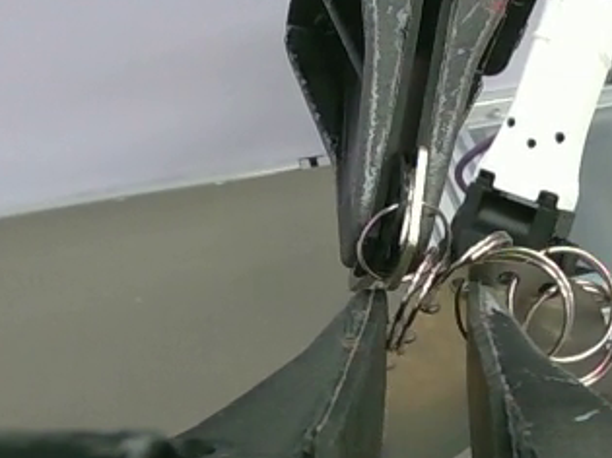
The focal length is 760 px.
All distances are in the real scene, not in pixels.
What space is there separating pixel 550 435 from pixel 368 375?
2.9 centimetres

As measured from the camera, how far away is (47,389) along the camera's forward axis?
627 millimetres

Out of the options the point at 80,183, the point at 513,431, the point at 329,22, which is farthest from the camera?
the point at 80,183

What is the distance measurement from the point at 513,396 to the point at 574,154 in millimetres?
434

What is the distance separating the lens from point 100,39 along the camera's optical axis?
28.73 inches

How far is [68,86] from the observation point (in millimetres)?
759

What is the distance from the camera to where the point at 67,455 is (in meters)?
0.037

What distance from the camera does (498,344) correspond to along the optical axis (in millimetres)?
108

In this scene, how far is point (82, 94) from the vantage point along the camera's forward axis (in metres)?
0.767

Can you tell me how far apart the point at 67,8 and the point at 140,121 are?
134 mm

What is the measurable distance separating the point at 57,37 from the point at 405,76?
0.645 meters

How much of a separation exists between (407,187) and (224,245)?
58.3 centimetres

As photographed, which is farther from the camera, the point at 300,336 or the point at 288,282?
the point at 288,282

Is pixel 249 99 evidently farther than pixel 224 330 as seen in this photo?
Yes

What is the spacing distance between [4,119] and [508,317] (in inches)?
29.06

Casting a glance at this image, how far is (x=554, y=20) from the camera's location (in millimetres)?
487

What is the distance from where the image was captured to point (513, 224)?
1.646 feet

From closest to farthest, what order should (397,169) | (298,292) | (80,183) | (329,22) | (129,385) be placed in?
(397,169) < (329,22) < (129,385) < (298,292) < (80,183)

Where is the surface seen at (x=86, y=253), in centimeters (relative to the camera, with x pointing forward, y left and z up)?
(73.0, 19.7, -2.2)

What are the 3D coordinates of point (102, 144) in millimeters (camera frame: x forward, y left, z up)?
(809, 204, 87)

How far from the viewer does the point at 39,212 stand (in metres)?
0.777

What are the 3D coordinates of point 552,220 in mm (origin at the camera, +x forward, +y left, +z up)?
(487, -164, 6)

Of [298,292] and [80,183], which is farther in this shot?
[80,183]
